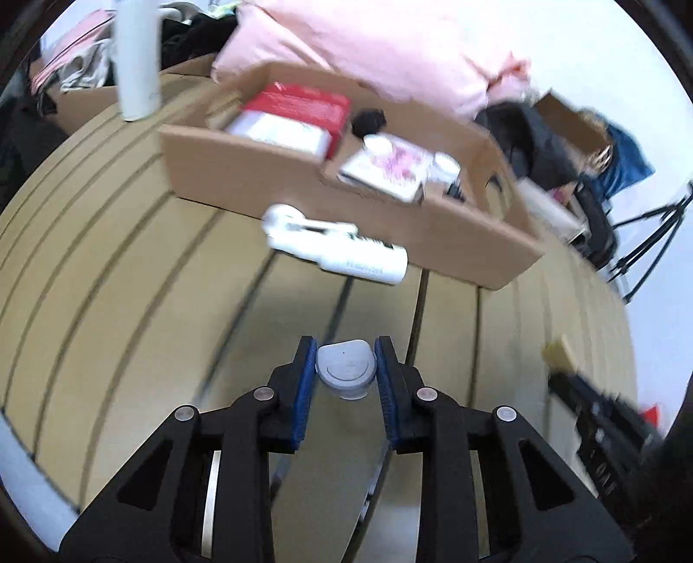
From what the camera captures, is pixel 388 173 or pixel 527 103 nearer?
pixel 388 173

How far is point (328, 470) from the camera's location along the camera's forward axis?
12.4 centimetres

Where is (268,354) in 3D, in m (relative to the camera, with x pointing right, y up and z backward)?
(-0.045, -0.047, -0.150)

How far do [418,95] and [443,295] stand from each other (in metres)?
0.249

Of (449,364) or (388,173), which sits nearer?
(449,364)

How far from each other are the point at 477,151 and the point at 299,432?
343mm

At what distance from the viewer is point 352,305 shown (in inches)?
7.14

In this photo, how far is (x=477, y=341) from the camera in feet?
0.639

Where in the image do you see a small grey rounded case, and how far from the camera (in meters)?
[346, 371], 0.103 meters

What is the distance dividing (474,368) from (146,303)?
24.2 centimetres

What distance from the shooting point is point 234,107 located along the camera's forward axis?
27.6 cm

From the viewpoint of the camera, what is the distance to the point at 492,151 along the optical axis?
26.7 centimetres

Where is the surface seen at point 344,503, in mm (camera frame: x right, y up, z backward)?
(0, -134, -114)

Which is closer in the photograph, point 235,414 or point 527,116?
point 235,414

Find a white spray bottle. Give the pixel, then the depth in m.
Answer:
(338,250), 0.170 m

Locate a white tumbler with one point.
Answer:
(138, 64)

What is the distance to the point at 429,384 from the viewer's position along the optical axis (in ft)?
0.547

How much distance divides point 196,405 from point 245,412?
0.085 meters

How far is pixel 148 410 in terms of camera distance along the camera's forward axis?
0.359 ft

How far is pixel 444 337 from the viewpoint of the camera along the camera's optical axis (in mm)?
189

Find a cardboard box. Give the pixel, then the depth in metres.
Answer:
[304, 173], 0.150 metres
